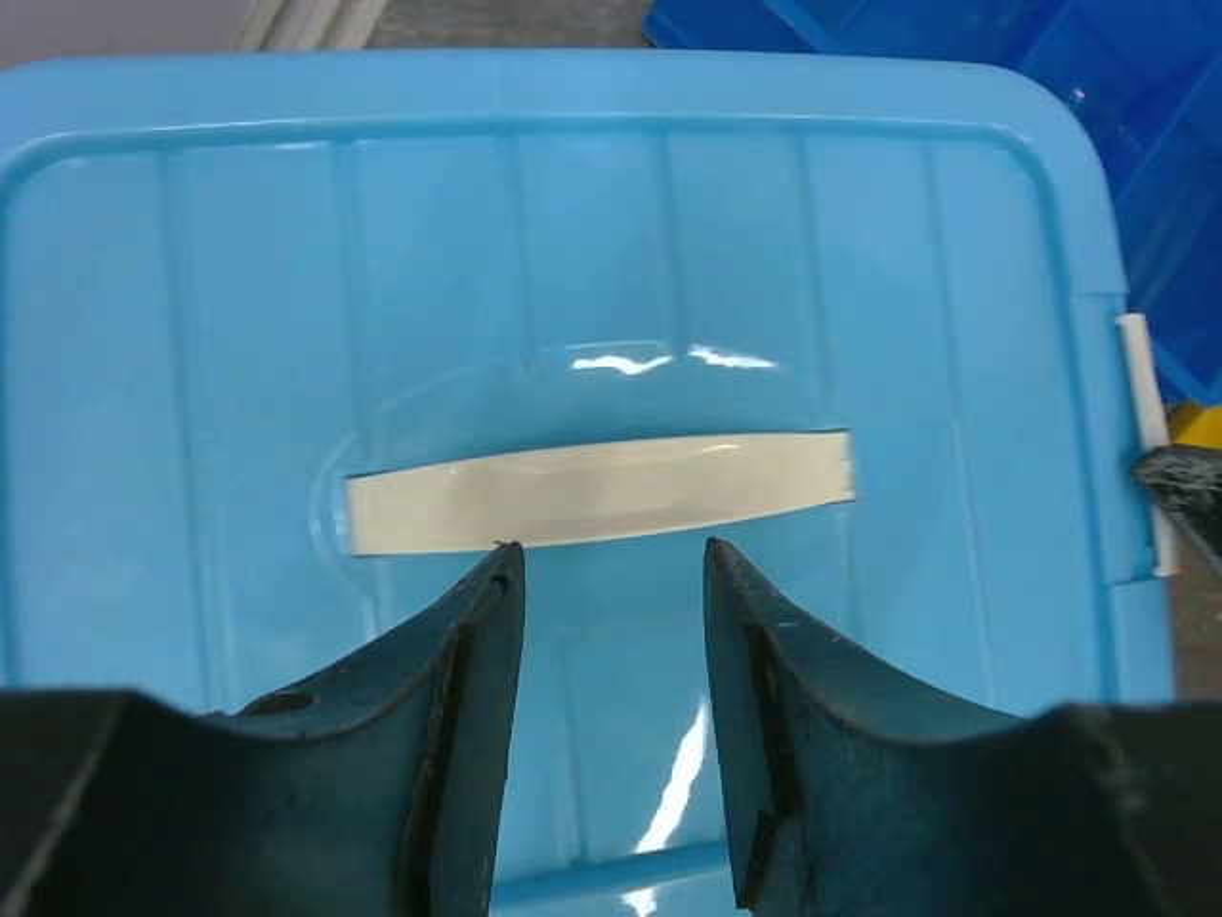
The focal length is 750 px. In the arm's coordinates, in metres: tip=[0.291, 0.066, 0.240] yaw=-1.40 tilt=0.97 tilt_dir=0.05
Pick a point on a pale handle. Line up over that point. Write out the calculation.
Pale handle: pixel (596, 490)
Where the gripper would land: (578, 553)
Offset right in the picture ≈ 0.004 m
Offset up in the picture ≈ 0.016 m
Picture right, in the arm's axes = (cos(yaw), sin(yaw)) = (cos(-1.40), sin(-1.40)) = (0.170, -0.985)
Picture up, in the arm's axes = (-sin(yaw), cos(yaw)) = (0.985, 0.170)
Move = offset right × picture right + offset up × picture up = 0.004 × (0.170, -0.985) + 0.016 × (0.985, 0.170) = (0.016, -0.001) m
Target = tip + move = (0.291, 0.066) + (0.016, -0.001) = (0.307, 0.065) m
Distance to move = √(0.016² + (-0.001)²) = 0.016 m
Lined up already (within 0.02 m)? 0.016 < 0.02, so yes
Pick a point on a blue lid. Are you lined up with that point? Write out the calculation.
Blue lid: pixel (189, 287)
Where the gripper would land: (578, 553)
Offset right in the picture ≈ -0.099 m
Offset up in the picture ≈ 0.066 m
Picture right, in the arm's axes = (cos(yaw), sin(yaw)) = (cos(-1.40), sin(-1.40)) = (0.170, -0.985)
Picture up, in the arm's axes = (-sin(yaw), cos(yaw)) = (0.985, 0.170)
Move = offset right × picture right + offset up × picture up = -0.099 × (0.170, -0.985) + 0.066 × (0.985, 0.170) = (0.048, 0.109) m
Target = tip + move = (0.291, 0.066) + (0.048, 0.109) = (0.339, 0.175) m
Distance to move = √(0.048² + 0.109²) = 0.119 m
Lined up (within 0.02 m)? 0.119 ≥ 0.02, so no
